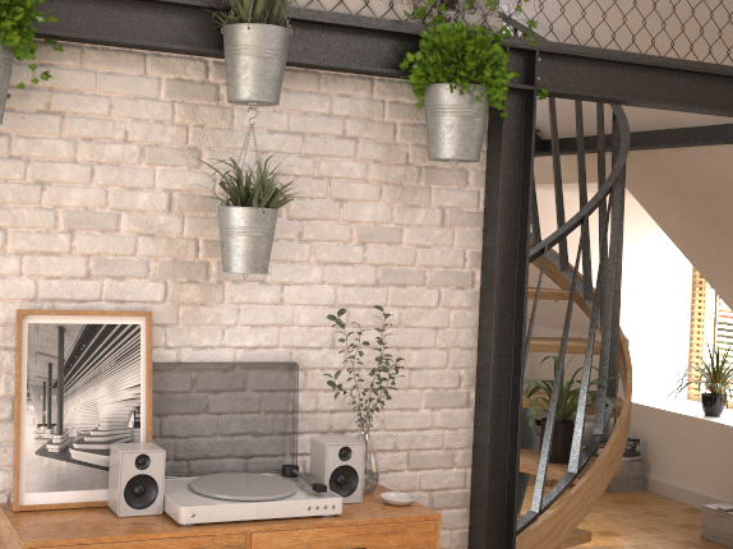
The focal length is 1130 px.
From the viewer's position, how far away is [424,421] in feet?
13.2

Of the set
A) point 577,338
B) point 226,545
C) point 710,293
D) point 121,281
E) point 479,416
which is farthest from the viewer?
point 710,293

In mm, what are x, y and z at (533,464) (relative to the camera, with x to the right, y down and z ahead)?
(691, 787, 4797)

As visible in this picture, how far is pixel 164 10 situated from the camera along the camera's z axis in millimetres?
3456

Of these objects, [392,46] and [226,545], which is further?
[392,46]

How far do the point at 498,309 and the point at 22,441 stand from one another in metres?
1.71

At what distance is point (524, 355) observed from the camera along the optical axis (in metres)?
4.07

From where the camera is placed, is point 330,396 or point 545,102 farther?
point 545,102

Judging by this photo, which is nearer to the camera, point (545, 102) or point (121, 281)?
point (121, 281)

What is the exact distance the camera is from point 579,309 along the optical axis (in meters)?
8.99

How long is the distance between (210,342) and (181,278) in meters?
0.23

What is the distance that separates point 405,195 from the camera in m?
3.93

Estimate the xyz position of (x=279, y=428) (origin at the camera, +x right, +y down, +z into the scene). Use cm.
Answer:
(-29, 50, 373)

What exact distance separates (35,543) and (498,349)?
1.80m

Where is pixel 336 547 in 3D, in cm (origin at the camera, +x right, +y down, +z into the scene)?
(-9, 80, 336)

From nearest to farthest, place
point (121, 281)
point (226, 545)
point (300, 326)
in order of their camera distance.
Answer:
point (226, 545) → point (121, 281) → point (300, 326)

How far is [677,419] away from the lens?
27.5 ft

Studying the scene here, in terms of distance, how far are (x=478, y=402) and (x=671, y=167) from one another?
286 cm

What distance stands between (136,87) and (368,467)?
1426 mm

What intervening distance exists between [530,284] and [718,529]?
2.65 metres

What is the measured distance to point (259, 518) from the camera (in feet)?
10.8

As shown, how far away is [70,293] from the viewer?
3.42 metres

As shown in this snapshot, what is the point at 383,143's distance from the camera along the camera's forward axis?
3.88 m
